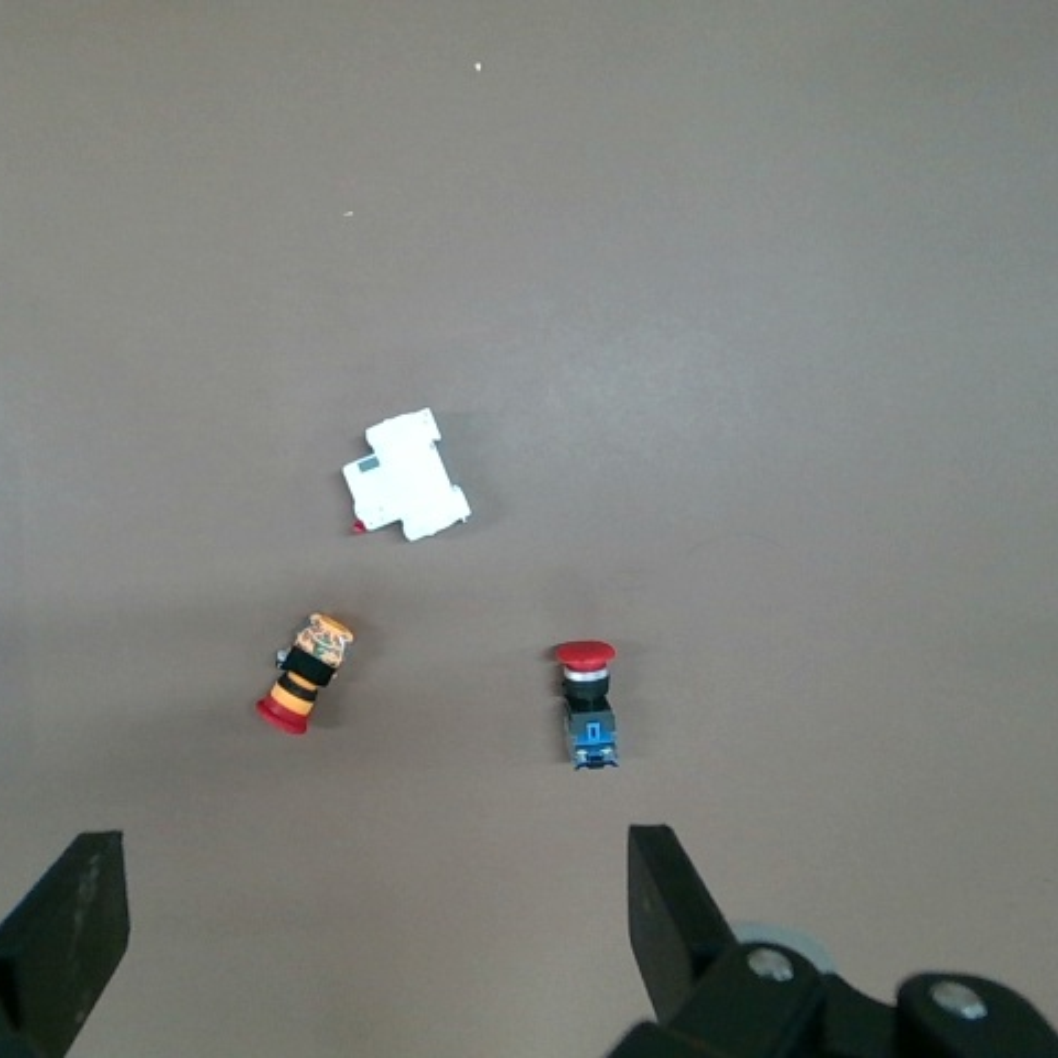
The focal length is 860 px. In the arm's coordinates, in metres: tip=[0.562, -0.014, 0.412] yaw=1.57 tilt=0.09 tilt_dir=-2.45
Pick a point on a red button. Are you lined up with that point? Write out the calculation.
Red button: at (587, 655)
Going straight down, the gripper lands at: (446, 590)
Error right in the image ≈ 0.091 m
Error up in the image ≈ -0.038 m
Image right, in the arm's axes = (cos(yaw), sin(yaw)) = (cos(1.57), sin(1.57)) = (0.001, 1.000)
Image up, in the arm's axes = (-sin(yaw), cos(yaw)) = (-1.000, 0.001)
Move = error right * image right + error up * image up = 0.091 * (0.001, 1.000) + (-0.038) * (-1.000, 0.001) = (0.038, 0.091) m
Target = tip + move = (0.562, -0.014) + (0.038, 0.091) = (0.600, 0.077) m
Length of the move = sqrt(0.038^2 + 0.091^2) = 0.099 m
Lined up (within 0.02 m)? 0.099 >= 0.02, so no
